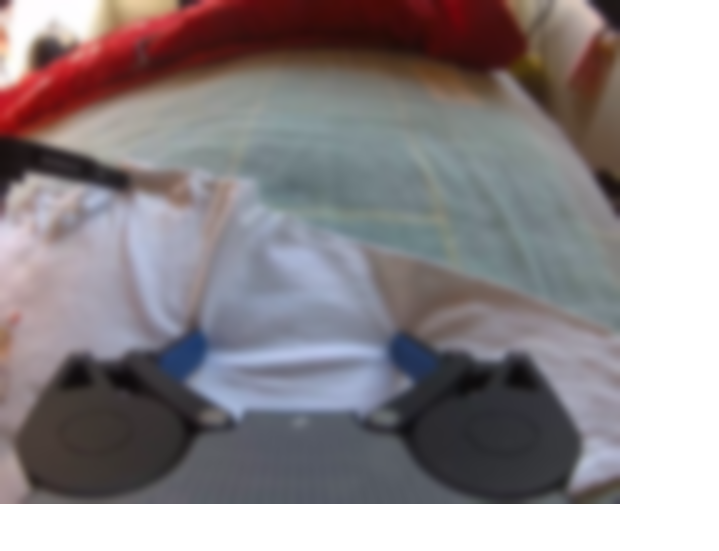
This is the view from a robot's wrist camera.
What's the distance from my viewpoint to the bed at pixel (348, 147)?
That's 23.0 cm.

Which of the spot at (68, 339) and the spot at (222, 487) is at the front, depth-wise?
I'd say the spot at (222, 487).

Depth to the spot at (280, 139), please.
Depth: 24.0 cm.

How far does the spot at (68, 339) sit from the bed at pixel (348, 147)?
It comes to 26.3 cm.

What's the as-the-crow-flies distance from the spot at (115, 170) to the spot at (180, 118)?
It comes to 13.4 cm.

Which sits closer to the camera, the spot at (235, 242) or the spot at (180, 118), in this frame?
The spot at (235, 242) is nearer.

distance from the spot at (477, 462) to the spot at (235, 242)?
~16.0 cm

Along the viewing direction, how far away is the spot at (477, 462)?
Its depth is about 3.7 cm.

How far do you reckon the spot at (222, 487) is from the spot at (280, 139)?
Roughly 25.2 cm.

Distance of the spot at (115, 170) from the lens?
Somewhere near 19.9 cm.

